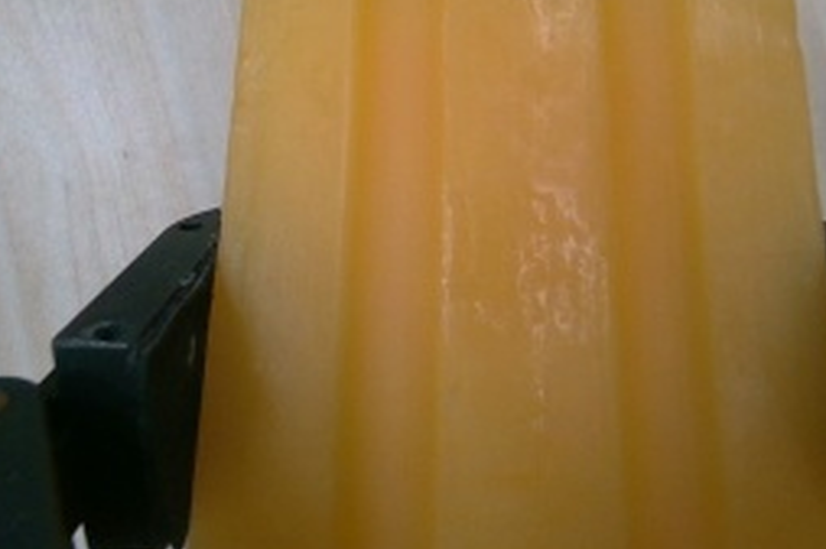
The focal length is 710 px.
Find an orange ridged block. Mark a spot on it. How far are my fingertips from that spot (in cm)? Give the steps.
Where the fingertips would meet: at (490, 248), depth ~ 11.2 cm
Orange ridged block: at (525, 388), depth ~ 7.4 cm
Ahead = object depth - fingertip depth = 7.4 - 11.2 = -3.8 cm
Right of the fingertips ~ 0.1 cm
Down from the fingertips ~ 1.2 cm
Distance = sqrt(ahead**2 + right**2 + down**2) = sqrt((-3.8)**2 + 0.1**2 + 1.2**2) = 4.0 cm
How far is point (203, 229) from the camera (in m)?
0.088
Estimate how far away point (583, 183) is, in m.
0.080
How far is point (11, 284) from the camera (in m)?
0.150
